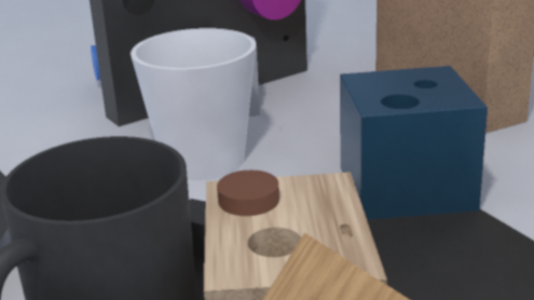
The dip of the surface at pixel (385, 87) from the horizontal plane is 0°.
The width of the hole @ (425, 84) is 1.4 cm.
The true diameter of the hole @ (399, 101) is 2.2 cm.
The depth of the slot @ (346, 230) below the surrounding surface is 0.5 cm.
